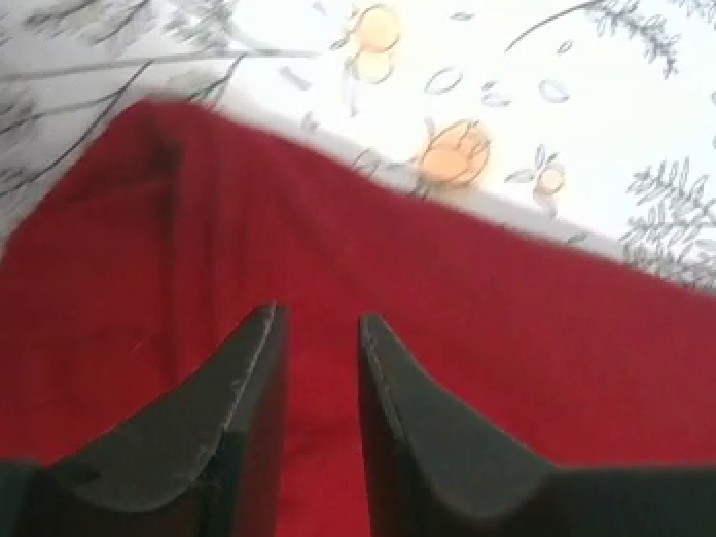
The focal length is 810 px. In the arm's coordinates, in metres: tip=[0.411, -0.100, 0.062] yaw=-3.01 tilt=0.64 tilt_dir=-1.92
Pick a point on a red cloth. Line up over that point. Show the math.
Red cloth: pixel (190, 221)
Going straight down, the gripper lands at: (258, 253)
Offset right in the picture ≈ -0.015 m
Offset up in the picture ≈ 0.009 m
Picture right, in the arm's axes = (cos(yaw), sin(yaw)) = (cos(-3.01), sin(-3.01)) = (-0.991, -0.131)
Picture up, in the arm's axes = (-sin(yaw), cos(yaw)) = (0.131, -0.991)
Move = offset right × picture right + offset up × picture up = -0.015 × (-0.991, -0.131) + 0.009 × (0.131, -0.991) = (0.016, -0.007) m
New position = tip + move = (0.411, -0.100) + (0.016, -0.007) = (0.427, -0.107) m
Distance to move = √(0.016² + (-0.007)²) = 0.017 m
Lined up before the move (within 0.02 m)? 0.017 < 0.02, so yes
